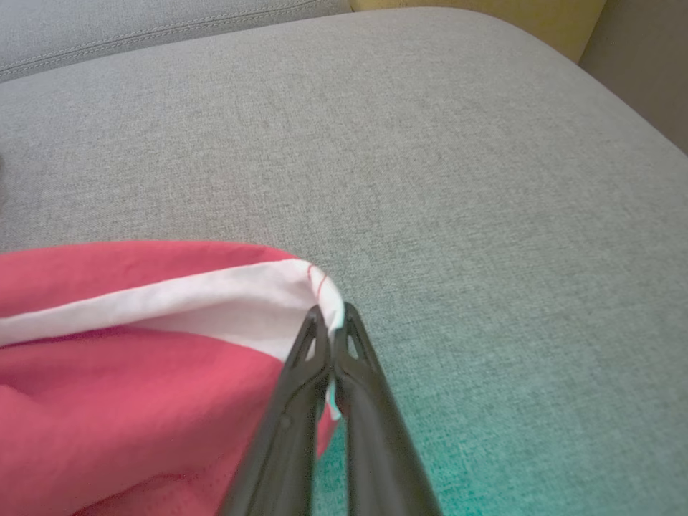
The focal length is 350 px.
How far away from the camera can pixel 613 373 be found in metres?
0.12

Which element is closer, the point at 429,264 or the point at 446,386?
the point at 446,386

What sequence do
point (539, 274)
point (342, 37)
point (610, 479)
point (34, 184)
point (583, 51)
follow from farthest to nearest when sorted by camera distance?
point (583, 51), point (342, 37), point (34, 184), point (539, 274), point (610, 479)

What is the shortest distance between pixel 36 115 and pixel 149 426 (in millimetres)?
230

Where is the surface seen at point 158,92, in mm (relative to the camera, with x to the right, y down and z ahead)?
(-116, -103, 222)

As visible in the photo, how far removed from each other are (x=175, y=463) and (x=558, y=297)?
142mm

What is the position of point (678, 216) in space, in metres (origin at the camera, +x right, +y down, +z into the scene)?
(0.155, -0.019, 0.167)

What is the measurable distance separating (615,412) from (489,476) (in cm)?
4.9

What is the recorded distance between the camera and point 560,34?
483mm

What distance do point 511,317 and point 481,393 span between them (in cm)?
3.2

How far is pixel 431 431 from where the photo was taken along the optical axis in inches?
4.26

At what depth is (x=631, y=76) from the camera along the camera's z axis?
48.8 centimetres

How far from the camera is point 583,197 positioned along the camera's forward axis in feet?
0.56

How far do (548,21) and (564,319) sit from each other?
19.39 inches

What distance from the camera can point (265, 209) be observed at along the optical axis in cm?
15.9

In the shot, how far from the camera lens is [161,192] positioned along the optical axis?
0.543 feet

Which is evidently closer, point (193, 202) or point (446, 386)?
point (446, 386)

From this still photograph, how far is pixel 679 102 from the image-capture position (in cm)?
44.4

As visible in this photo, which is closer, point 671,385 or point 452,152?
point 671,385

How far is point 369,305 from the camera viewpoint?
13.2 centimetres

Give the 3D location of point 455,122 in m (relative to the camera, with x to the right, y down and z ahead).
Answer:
(0.061, -0.074, 0.202)

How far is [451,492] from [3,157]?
0.27m

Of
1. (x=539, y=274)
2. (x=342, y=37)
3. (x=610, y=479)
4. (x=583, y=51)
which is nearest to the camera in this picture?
(x=610, y=479)
